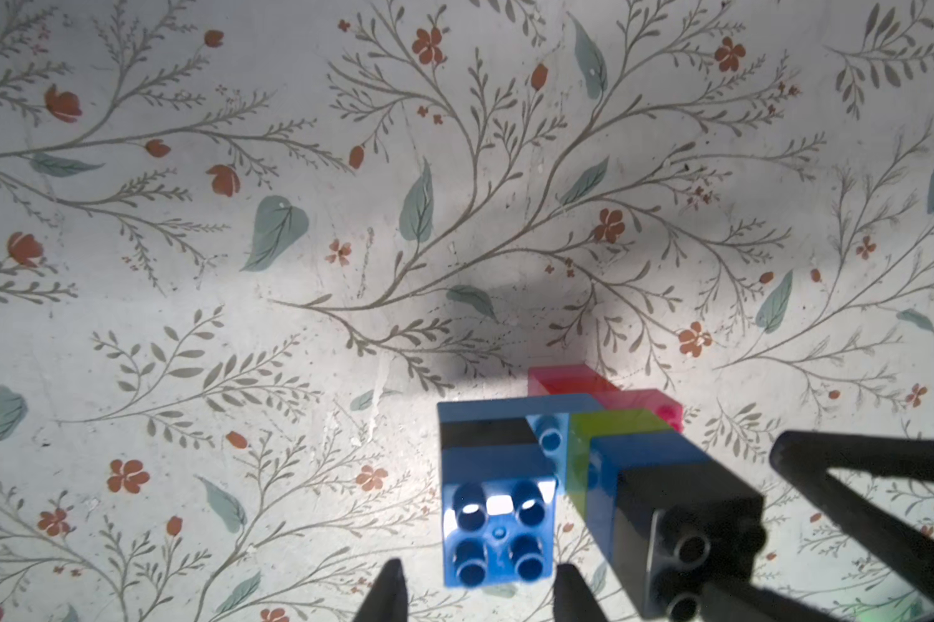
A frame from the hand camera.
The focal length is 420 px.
How far should I advance the hand so its fingertips are level with the blue brick at column 498, row 481?
0.9 in
how do i move the hand so it points straight at the blue brick at column 498, row 481, left/right and up/down
right: 0.1 in, then up: 0.3 in
